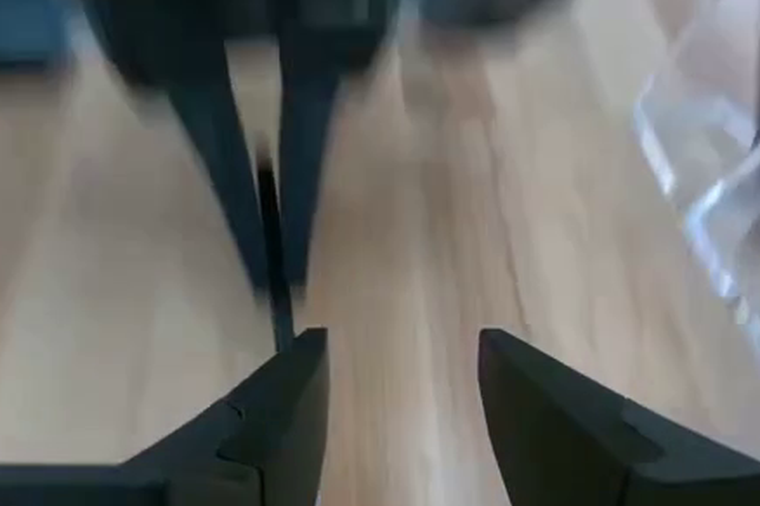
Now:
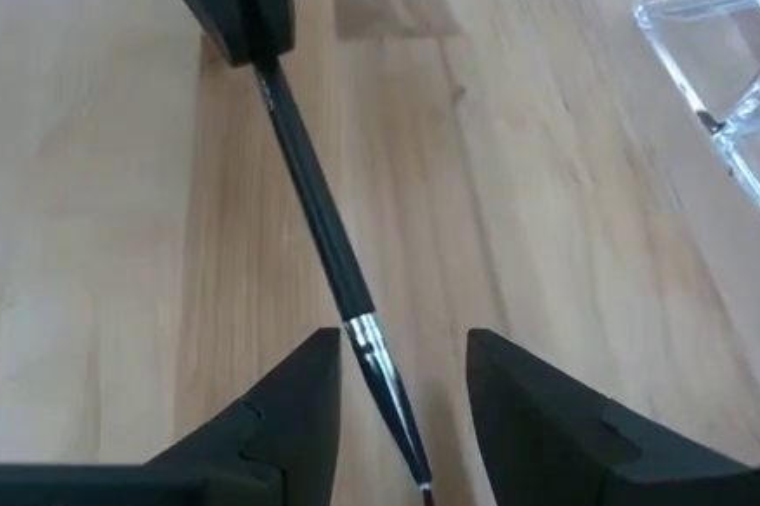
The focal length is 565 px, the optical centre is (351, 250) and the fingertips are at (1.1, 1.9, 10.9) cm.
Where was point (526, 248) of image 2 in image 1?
[546, 290]
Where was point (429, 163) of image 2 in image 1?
[475, 214]
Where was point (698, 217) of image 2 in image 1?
[669, 276]
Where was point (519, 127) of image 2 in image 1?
[545, 198]
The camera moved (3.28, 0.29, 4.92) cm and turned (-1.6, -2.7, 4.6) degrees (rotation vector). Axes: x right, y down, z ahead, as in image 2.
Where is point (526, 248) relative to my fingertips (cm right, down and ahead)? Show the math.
In image 1: (546, 290)
Lens distortion: small
Without the rotation = (546, 290) rotated by (1.6, 2.7, -4.6) degrees = (578, 258)
Disparity in x = 578 − 526 = 52 px
Pixels from centre = 578 − 351 = 227 px
Depth = (focal length × move right − pixels from centre × move ahead) ÷ disparity = (565 × 3.28 − 227 × 4.92) ÷ 52 = (1853.2 − 1116.84) ÷ 52 = 736.36 ÷ 52 = 14.2 cm
Right of the camera = (x − centre x) × depth ÷ focal length = (526 − 351) × 14.2 ÷ 565 = 4.4 cm
Down from the camera = (y − centre y) × depth ÷ focal length = (248 − 250) × 14.2 ÷ 565 = -0.1 cm
Offset = (right, down, depth) − fingertips = (4.4, -0.1, 14.2) − (1.1, 1.9, 10.9) = (3.3, -2.0, 3.3) cm
Between the fingers? no
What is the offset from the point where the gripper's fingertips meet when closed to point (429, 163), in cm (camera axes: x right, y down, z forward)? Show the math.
In image 1: (475, 214)
Lens distortion: small
Without the rotation = (475, 214) rotated by (1.6, 2.7, -4.6) degrees = (500, 187)
Disparity in x = 500 − 429 = 71 px
Pixels from centre = 500 − 351 = 149 px
Depth = (focal length × move right − pixels from centre × move ahead) ÷ disparity = (565 × 3.28 − 149 × 4.92) ÷ 71 = (1853.2 − 733.08) ÷ 71 = 1120.12 ÷ 71 = 15.8 cm
Right of the camera = (x − centre x) × depth ÷ focal length = (429 − 351) × 15.8 ÷ 565 = 2.2 cm
Down from the camera = (y − centre y) × depth ÷ focal length = (163 − 250) × 15.8 ÷ 565 = -2.4 cm
Offset = (right, down, depth) − fingertips = (2.2, -2.4, 15.8) − (1.1, 1.9, 10.9) = (1.1, -4.3, 4.9) cm
Between the fingers? no
